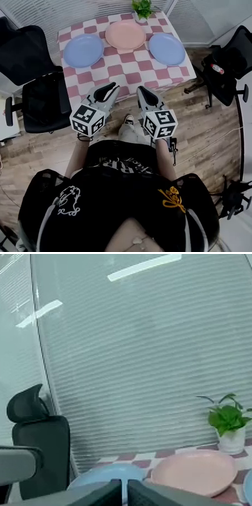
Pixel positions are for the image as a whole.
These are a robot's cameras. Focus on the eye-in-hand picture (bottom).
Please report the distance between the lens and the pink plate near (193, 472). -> 0.467 m
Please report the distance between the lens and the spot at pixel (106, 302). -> 0.776 m
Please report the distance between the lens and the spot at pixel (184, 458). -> 0.559 m
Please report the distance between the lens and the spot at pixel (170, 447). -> 0.708 m
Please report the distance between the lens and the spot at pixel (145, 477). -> 0.475 m
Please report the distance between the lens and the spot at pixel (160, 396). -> 0.723 m
